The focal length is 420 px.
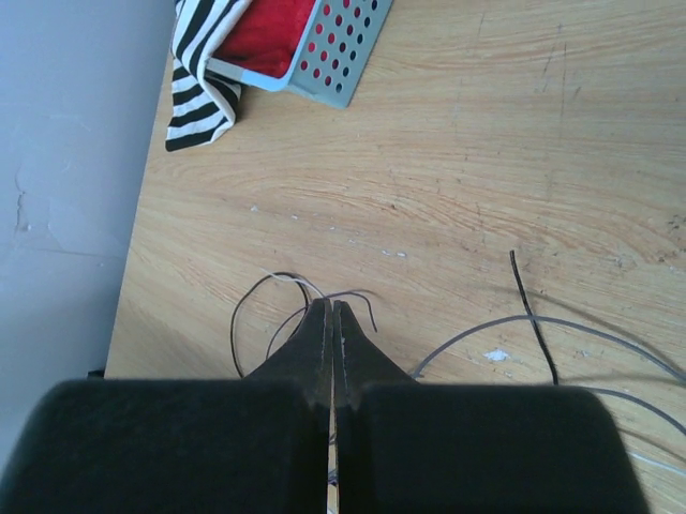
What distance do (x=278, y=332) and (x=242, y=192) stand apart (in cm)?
17.1

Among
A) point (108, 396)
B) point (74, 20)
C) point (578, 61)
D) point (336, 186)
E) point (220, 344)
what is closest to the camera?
point (108, 396)

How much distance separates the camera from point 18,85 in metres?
0.561

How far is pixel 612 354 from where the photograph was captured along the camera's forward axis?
246 millimetres

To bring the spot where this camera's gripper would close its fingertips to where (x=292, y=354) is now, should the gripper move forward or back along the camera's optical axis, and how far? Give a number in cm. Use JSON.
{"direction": "back", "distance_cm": 5.6}

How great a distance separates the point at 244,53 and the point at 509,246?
1.061 feet

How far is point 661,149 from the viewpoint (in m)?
0.240

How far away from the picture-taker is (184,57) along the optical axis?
0.427m

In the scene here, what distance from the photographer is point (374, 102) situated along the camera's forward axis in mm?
376

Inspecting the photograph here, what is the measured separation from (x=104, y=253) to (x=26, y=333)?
0.159 meters

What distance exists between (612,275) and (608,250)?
0.052 feet

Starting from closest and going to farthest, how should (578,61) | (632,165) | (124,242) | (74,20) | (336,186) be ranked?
(632,165), (578,61), (336,186), (74,20), (124,242)

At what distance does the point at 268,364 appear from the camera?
0.088 m

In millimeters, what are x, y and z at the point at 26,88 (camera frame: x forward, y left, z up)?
(568, 435, 234)

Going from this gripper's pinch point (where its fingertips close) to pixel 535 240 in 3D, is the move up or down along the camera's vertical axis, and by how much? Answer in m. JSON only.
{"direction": "up", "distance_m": 0.031}

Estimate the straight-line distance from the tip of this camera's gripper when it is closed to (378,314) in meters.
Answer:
0.208

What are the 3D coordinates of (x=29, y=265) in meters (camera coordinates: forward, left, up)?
(0.609, 0.462, -0.008)

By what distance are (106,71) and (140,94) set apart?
5.7 cm

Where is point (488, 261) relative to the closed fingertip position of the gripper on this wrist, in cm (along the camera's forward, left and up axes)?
(14.9, -10.7, 1.6)

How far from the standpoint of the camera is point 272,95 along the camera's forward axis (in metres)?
0.467

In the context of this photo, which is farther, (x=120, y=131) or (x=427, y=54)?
(x=120, y=131)

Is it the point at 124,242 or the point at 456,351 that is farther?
the point at 124,242

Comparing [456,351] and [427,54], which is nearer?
[456,351]

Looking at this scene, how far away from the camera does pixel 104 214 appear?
673 millimetres

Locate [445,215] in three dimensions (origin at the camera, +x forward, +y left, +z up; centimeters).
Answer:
(32.2, -7.6, 3.3)

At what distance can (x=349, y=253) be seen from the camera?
1.237 feet

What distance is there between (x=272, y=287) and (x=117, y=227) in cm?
40.5
